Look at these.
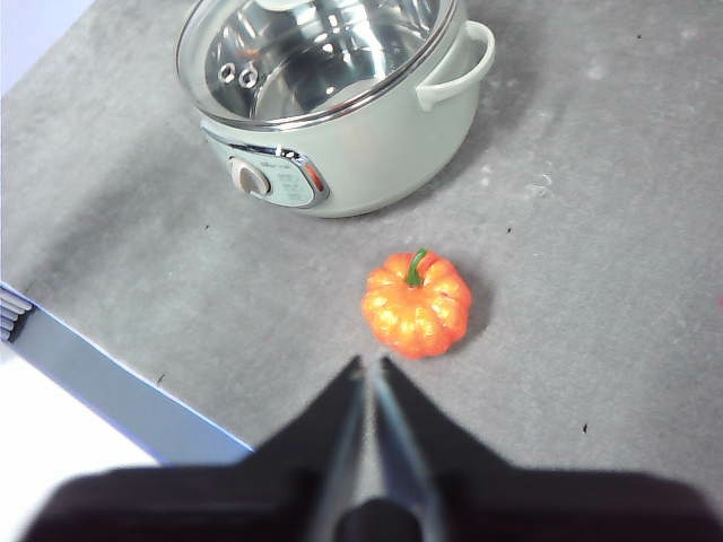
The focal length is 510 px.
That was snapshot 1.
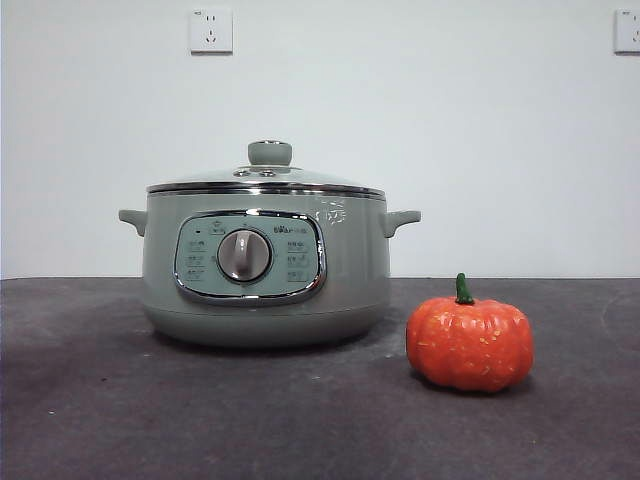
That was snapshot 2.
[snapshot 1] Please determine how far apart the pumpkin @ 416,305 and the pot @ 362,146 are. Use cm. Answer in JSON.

{"answer_cm": 12.6}

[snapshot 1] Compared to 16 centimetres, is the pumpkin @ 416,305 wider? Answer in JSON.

{"answer": false}

